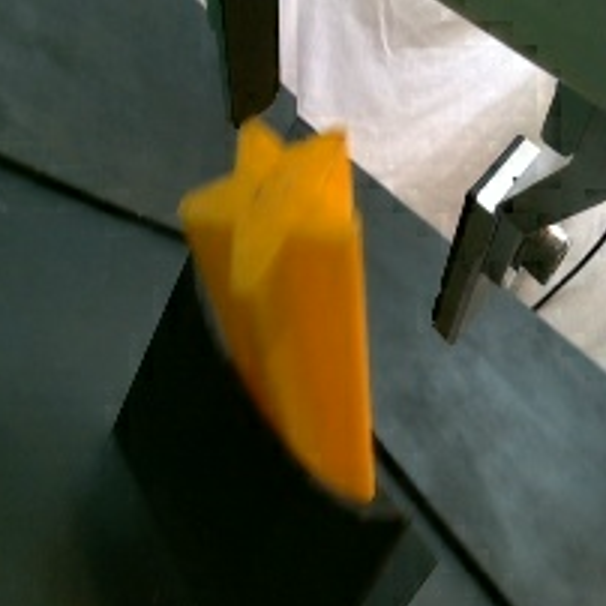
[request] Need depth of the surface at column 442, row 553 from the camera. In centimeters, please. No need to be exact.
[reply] approx. 33 cm
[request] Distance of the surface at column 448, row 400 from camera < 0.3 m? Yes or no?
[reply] no
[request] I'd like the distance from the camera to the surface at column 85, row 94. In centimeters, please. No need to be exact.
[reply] approx. 39 cm
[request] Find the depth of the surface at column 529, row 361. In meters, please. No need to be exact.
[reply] approx. 0.42 m
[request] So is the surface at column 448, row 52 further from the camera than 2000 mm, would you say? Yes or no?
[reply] no
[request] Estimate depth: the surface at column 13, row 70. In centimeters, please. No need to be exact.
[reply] approx. 34 cm
